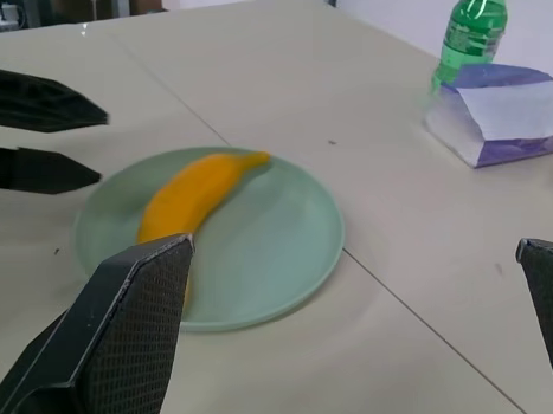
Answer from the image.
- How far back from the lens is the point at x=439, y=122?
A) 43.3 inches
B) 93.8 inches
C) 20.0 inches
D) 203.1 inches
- C
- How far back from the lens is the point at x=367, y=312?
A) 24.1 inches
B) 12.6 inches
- B
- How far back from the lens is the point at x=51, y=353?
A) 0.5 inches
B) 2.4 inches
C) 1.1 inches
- B
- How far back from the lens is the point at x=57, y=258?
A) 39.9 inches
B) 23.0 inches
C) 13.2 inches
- C
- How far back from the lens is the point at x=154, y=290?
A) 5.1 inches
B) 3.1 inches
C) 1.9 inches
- B
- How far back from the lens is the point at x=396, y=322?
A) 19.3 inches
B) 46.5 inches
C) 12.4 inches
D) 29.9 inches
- C
